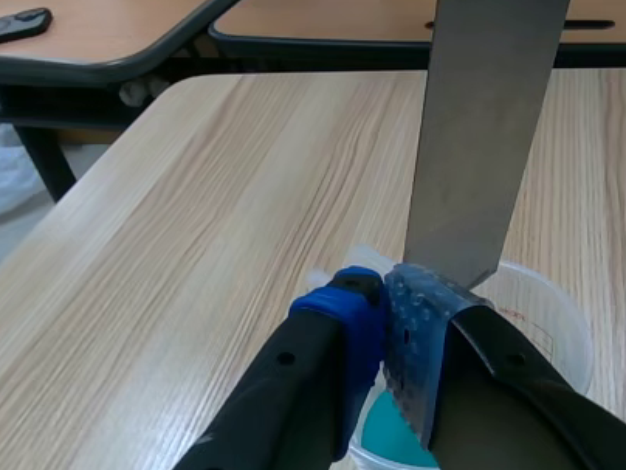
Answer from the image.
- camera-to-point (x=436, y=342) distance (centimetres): 10
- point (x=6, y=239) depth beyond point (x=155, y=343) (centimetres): 149
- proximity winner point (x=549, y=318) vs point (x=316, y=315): point (x=316, y=315)
